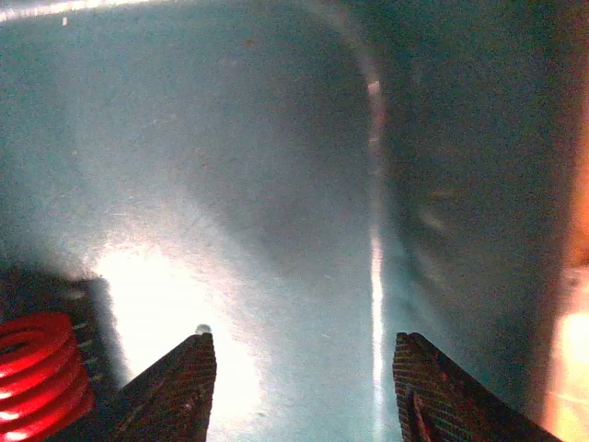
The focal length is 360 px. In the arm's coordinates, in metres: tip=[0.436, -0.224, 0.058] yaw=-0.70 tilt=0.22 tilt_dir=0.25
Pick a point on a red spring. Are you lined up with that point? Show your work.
Red spring: at (41, 391)
Spot straight below the gripper: (290, 292)
Error right in the image ≈ -0.078 m
Error up in the image ≈ -0.020 m
Image right, in the arm's axes = (cos(yaw), sin(yaw)) = (cos(-0.70), sin(-0.70)) = (0.765, -0.644)
Image up, in the arm's axes = (-sin(yaw), cos(yaw)) = (0.644, 0.765)
Move = error right · image right + error up · image up = -0.078 · (0.765, -0.644) + (-0.020) · (0.644, 0.765) = (-0.073, 0.035) m
Target = tip + move = (0.436, -0.224) + (-0.073, 0.035) = (0.363, -0.189) m
Length of the move = √((-0.073)² + 0.035²) = 0.081 m
Lined up (within 0.02 m)? 0.081 ≥ 0.02, so no
